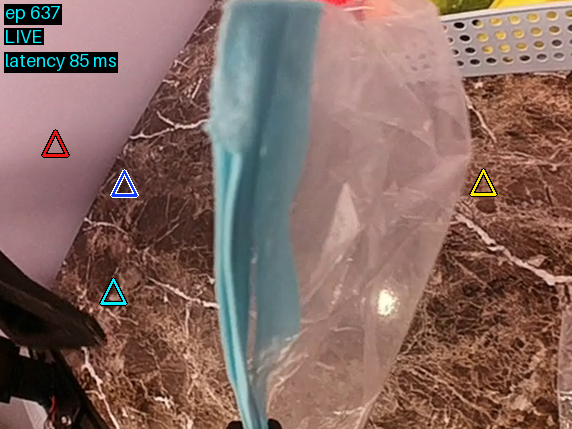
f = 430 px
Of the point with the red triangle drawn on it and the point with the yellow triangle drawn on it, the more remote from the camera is the point with the red triangle drawn on it.
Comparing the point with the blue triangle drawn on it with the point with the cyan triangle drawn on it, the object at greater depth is the point with the blue triangle drawn on it.
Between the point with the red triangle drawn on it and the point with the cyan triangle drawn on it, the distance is 30 cm.
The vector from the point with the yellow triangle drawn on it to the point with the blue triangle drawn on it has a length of 52 cm.
